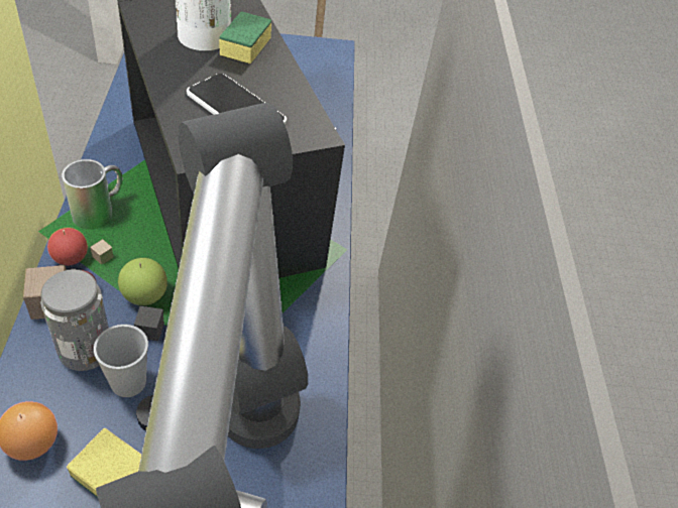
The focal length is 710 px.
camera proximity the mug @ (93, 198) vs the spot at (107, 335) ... the spot at (107, 335)
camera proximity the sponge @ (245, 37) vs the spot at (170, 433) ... the spot at (170, 433)
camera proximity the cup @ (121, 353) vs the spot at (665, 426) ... the cup @ (121, 353)
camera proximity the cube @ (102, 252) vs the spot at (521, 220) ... the spot at (521, 220)
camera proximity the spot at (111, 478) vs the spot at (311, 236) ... the spot at (111, 478)
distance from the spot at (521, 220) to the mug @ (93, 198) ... 0.703 metres
